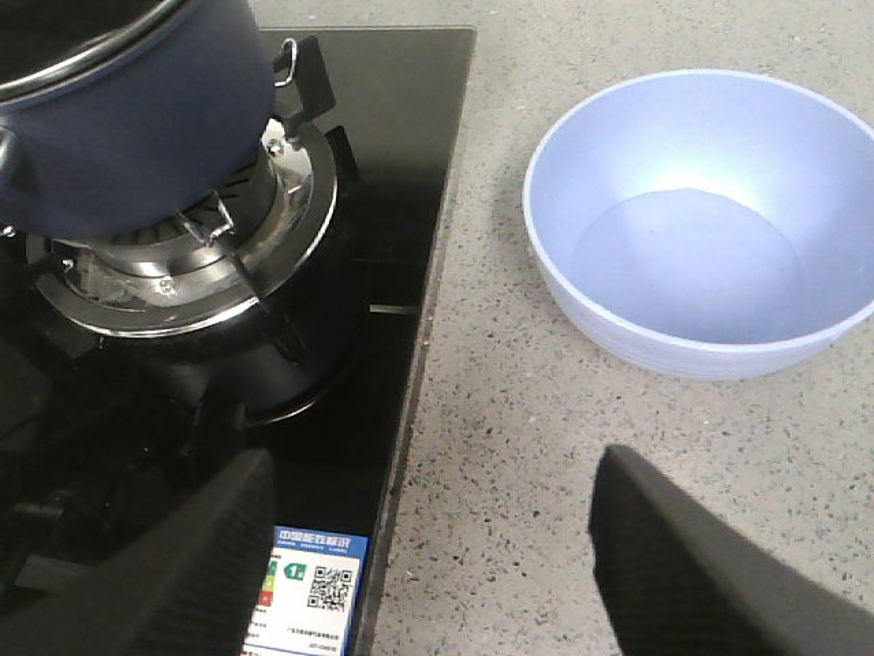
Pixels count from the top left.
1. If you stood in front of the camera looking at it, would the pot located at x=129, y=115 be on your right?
Yes.
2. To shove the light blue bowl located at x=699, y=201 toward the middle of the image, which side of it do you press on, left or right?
Right.
